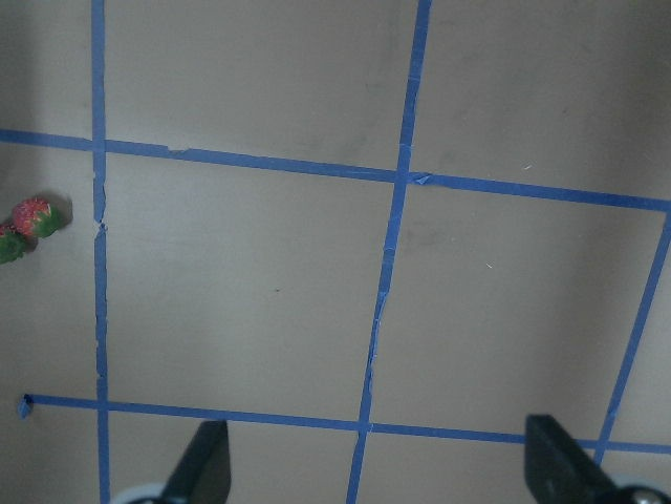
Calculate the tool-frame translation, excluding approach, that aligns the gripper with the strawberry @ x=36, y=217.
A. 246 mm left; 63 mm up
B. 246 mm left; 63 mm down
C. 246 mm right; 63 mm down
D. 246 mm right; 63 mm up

A

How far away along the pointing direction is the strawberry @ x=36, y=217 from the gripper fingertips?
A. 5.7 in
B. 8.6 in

B

